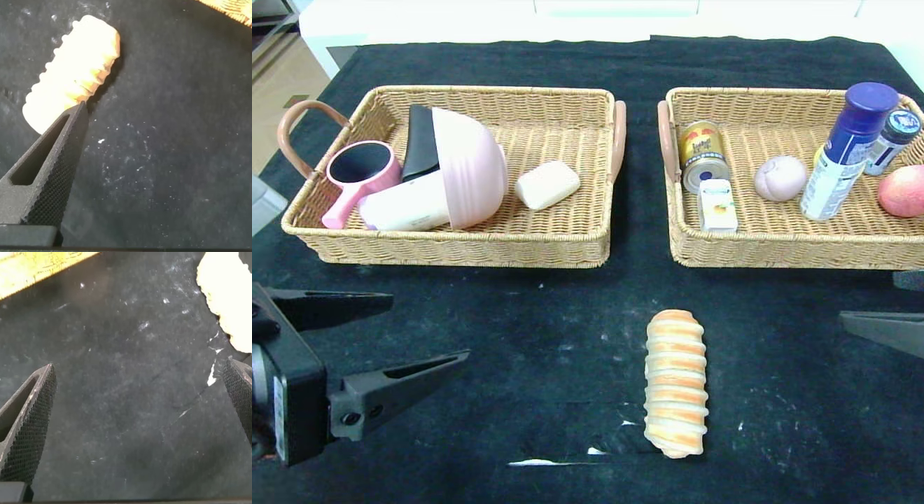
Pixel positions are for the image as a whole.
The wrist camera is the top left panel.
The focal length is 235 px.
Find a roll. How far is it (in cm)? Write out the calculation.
Pixel: (74, 72)
Edge pixels: (37, 131), (105, 23)
Apparent size = sqrt((105 - 37)^2 + (131 - 23)^2) = 128 px
Physical size: about 15.1 cm
Depth = focal length * physical size / apparent size = 235 * 15.1 / 128 = 27.7 cm
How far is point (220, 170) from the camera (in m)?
0.25
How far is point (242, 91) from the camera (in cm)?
24.1
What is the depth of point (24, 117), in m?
0.31
